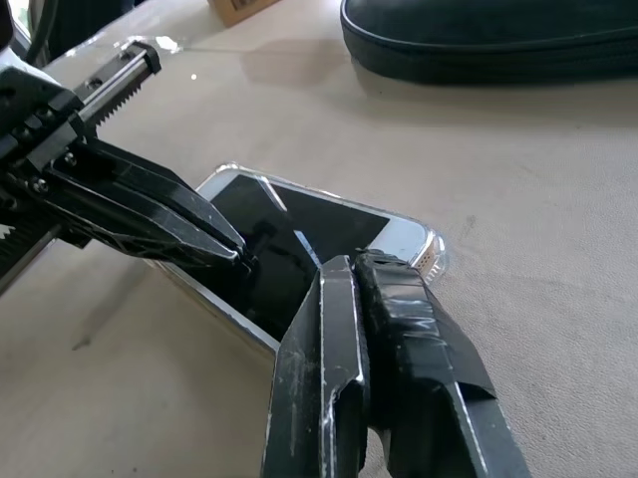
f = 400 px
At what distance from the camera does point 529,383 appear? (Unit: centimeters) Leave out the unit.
9.3
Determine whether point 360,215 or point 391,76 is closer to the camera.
point 360,215
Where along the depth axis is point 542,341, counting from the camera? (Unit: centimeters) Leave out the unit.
10.0
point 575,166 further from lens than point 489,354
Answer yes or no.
Yes.
